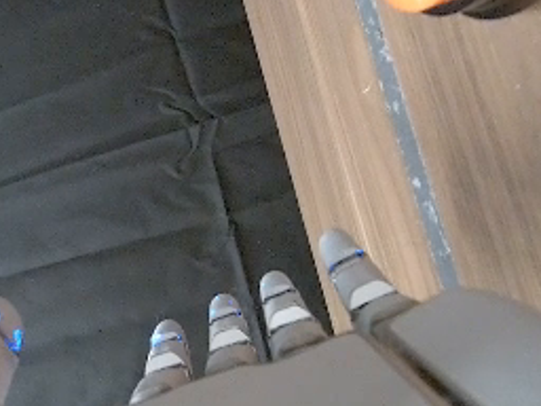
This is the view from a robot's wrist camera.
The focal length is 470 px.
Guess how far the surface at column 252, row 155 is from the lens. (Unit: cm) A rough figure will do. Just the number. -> 56
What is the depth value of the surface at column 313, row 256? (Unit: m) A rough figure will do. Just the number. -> 0.49
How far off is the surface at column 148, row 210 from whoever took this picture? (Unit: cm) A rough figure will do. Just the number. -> 53
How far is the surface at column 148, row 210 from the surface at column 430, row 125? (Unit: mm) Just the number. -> 358
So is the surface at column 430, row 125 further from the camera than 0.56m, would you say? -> No
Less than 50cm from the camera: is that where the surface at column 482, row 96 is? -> Yes
